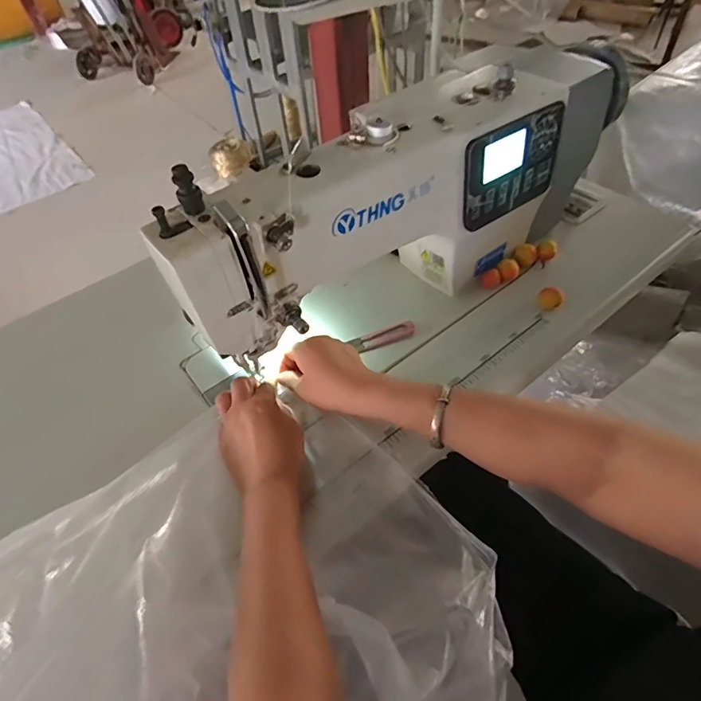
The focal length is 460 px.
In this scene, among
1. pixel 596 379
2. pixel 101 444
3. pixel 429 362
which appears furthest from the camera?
pixel 596 379

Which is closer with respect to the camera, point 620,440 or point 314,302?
point 620,440

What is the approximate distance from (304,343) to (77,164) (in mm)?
2337

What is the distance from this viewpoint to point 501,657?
39.7 cm

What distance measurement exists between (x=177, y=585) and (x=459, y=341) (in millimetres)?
487

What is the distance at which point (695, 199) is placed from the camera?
1.278m

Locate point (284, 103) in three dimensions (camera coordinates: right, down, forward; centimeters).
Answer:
(-25.8, -97.0, 178.9)

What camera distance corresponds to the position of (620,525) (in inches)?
13.77

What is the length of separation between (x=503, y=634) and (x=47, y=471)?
1.677 feet

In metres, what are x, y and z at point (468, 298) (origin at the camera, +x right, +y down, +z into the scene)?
(0.157, -0.069, 0.604)

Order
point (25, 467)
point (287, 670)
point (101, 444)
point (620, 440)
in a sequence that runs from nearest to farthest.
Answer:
point (287, 670) < point (620, 440) < point (25, 467) < point (101, 444)

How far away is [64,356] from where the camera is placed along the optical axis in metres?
0.587

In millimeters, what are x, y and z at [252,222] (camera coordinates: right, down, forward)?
(-80, -103, 369)

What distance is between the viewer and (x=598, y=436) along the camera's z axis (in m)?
0.352

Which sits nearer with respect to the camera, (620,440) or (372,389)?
(620,440)

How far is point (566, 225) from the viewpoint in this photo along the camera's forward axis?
67.7 centimetres

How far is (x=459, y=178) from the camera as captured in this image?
18.30 inches

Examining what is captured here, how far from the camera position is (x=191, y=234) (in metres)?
0.363

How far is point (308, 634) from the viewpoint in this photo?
1.040 feet

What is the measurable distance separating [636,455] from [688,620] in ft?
1.208

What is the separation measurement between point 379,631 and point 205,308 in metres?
0.298

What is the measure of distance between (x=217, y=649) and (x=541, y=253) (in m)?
0.576
